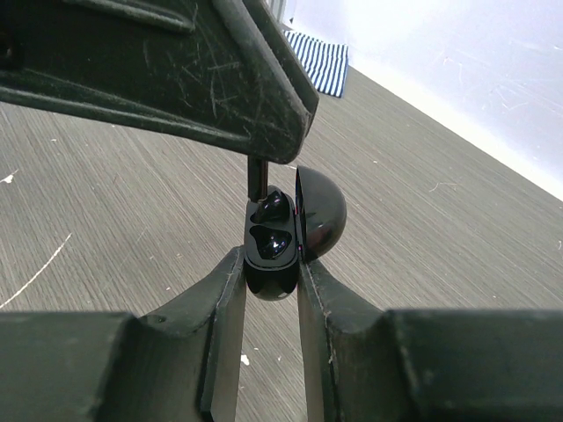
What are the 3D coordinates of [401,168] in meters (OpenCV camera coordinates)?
(0.170, -0.063, 0.469)

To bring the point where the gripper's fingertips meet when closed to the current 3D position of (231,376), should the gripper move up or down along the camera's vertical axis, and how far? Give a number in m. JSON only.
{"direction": "down", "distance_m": 0.029}

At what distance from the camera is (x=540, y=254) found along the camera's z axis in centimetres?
40.0

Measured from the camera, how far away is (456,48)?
0.562 metres

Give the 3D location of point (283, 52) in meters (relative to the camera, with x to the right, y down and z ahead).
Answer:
(0.002, -0.044, 0.093)

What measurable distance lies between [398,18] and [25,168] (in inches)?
24.74

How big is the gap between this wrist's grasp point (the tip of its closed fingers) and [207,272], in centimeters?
16.1

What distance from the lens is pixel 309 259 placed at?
12.1 cm

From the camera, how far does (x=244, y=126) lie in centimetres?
8.1

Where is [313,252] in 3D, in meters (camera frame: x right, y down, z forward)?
(0.013, 0.013, 0.118)

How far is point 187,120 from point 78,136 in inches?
14.53

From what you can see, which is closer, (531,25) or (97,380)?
(97,380)

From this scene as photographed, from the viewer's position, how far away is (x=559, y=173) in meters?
0.508

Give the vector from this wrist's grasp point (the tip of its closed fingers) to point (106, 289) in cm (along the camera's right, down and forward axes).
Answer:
(-13.1, 4.0, 11.8)

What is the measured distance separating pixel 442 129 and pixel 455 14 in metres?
0.181

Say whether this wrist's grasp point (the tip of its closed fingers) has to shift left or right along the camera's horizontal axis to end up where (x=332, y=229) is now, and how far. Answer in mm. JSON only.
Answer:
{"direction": "right", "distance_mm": 21}

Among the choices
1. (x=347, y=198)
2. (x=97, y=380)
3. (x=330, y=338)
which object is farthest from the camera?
(x=347, y=198)

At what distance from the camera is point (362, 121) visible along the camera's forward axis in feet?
1.770

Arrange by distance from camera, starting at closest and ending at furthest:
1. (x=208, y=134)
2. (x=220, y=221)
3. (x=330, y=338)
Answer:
(x=330, y=338), (x=208, y=134), (x=220, y=221)

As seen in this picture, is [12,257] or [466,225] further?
[466,225]

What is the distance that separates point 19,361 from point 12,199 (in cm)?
35.2

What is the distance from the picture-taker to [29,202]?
1.017 feet

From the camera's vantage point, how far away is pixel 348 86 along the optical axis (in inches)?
24.42

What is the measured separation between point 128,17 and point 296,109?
4.0 cm

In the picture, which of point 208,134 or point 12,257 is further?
point 12,257

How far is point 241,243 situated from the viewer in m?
0.325

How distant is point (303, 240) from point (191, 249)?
0.686 ft
